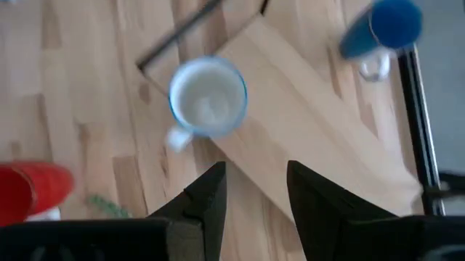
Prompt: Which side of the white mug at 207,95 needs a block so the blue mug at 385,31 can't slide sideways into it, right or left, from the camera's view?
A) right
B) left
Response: A

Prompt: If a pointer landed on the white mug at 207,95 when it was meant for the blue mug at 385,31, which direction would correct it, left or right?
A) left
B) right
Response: B

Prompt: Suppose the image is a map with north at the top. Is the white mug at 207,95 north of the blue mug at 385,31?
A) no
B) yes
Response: A

